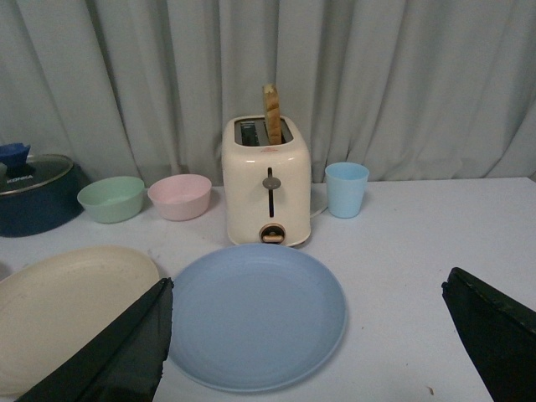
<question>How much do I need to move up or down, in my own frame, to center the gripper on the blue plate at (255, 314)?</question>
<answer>Down: 10.2 inches.</answer>
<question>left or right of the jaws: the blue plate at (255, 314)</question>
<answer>Left.</answer>
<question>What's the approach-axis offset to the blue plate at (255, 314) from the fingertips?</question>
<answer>8.6 inches.</answer>
